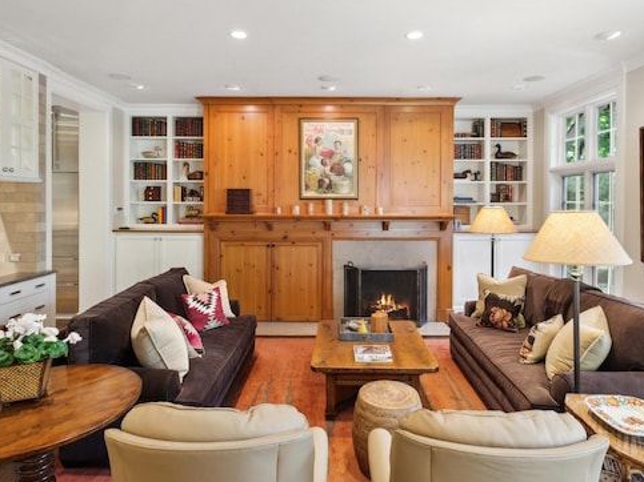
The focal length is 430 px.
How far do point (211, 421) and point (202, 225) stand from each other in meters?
4.72

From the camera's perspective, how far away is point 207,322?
3.67 metres

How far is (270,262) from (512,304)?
9.52ft

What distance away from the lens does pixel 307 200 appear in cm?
540

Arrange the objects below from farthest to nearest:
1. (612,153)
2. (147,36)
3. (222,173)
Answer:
(222,173), (612,153), (147,36)

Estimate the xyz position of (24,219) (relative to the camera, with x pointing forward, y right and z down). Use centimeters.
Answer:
(404, -274, -20)

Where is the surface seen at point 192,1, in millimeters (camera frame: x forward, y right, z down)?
(2833, -847, -1571)

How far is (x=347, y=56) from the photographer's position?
382 cm

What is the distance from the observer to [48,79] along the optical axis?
4.19 meters

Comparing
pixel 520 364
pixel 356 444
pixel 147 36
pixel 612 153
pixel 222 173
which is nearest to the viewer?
pixel 356 444

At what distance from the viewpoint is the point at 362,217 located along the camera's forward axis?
17.2ft

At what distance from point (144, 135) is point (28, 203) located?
2038mm

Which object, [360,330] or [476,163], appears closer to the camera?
[360,330]

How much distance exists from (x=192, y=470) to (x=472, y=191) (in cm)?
540

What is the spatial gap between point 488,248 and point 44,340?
500cm

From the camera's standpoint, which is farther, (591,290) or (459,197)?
(459,197)

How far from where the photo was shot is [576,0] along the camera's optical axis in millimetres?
2736

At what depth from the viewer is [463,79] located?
445cm

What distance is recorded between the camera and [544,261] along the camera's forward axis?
2183 mm

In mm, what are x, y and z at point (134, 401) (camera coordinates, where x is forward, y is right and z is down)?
(1861, -799, 684)

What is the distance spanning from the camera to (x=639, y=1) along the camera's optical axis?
2.75 meters

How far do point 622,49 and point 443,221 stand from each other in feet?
8.00

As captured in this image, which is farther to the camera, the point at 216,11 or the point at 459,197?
the point at 459,197
